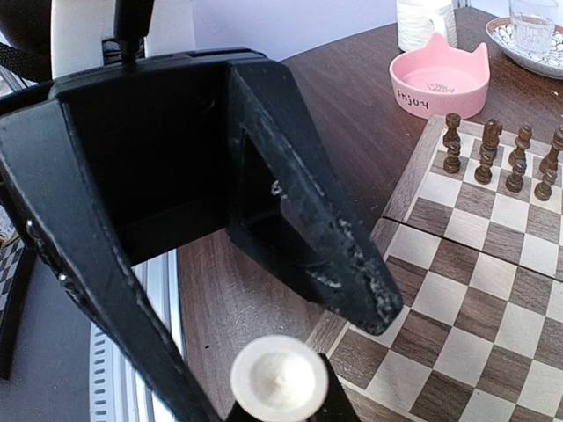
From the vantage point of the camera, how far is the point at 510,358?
12.9 cm

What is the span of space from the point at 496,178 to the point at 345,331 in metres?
0.176

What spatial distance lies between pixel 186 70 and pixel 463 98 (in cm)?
30.2

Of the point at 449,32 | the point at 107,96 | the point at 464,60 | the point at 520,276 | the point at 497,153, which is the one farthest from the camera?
the point at 449,32

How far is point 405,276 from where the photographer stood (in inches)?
7.42

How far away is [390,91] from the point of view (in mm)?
361

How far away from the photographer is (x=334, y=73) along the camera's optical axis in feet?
1.425

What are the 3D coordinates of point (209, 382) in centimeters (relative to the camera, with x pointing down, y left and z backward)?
(14.0, 6.1, -20.5)

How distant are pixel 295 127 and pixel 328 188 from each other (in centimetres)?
1.8

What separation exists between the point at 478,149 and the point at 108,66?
0.279 metres

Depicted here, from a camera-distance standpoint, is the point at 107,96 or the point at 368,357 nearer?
the point at 107,96

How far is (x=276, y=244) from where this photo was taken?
0.306 ft

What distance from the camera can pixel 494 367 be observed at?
131 mm

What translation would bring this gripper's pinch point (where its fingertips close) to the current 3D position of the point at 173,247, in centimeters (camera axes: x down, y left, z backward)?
(-3.9, 4.5, -1.8)

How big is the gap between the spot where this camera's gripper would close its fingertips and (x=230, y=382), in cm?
14.3

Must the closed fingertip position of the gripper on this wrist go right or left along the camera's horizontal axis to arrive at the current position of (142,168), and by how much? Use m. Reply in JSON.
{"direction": "left", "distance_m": 0.044}

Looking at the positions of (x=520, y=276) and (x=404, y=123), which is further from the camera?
(x=404, y=123)

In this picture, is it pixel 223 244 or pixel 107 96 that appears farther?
pixel 223 244

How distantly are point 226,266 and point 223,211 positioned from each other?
169 millimetres

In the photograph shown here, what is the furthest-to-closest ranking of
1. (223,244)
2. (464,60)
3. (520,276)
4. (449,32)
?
(449,32)
(464,60)
(223,244)
(520,276)

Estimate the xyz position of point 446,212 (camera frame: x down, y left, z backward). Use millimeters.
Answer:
(3, -123, -206)

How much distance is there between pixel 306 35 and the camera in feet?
1.725

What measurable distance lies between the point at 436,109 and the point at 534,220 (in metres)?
0.167

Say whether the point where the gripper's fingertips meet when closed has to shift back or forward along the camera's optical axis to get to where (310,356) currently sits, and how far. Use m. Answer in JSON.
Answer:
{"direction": "back", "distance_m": 0.032}

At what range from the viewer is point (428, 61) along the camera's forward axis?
1.130 ft

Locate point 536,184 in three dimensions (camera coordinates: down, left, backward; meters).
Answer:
(-0.020, -0.211, -0.189)

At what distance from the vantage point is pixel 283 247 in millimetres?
91
